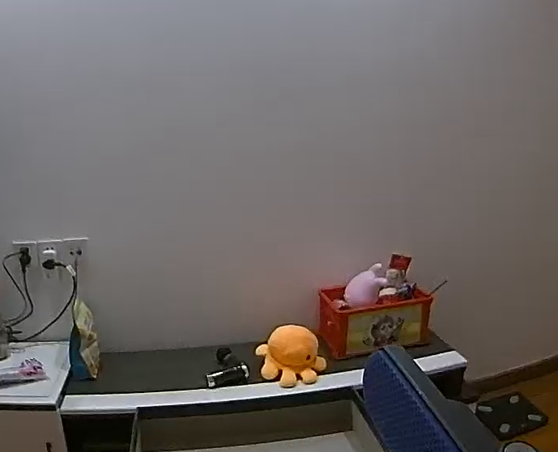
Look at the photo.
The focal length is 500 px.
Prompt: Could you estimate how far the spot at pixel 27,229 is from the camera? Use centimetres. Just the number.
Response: 139.2

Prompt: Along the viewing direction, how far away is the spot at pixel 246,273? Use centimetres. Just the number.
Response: 157.2

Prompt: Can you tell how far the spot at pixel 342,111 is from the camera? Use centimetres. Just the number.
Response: 155.7

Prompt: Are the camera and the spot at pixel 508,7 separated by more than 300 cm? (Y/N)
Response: N.

